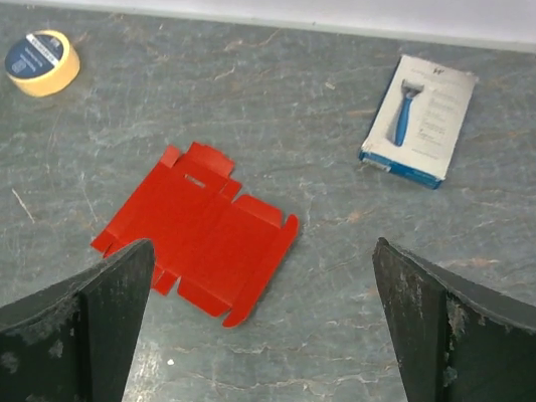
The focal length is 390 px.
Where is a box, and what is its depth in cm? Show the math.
Pixel: (413, 149)
Edge pixels: (382, 104), (458, 133)
Size in the image = √((458 − 382)² + (133 − 104)²) = 81 px
Real size ≈ 11.0 cm
Distance = focal length × real size ÷ size in the image = 390 × 11.0 ÷ 81 = 53.0 cm
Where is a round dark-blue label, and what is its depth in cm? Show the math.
Pixel: (38, 53)
Edge pixels: (10, 74), (57, 39)
Size in the image = √((57 − 10)² + (74 − 39)²) = 59 px
Real size ≈ 9.0 cm
Distance = focal length × real size ÷ size in the image = 390 × 9.0 ÷ 59 = 59.5 cm
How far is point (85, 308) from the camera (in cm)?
9.5
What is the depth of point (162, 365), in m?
0.456
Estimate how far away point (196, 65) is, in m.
0.644
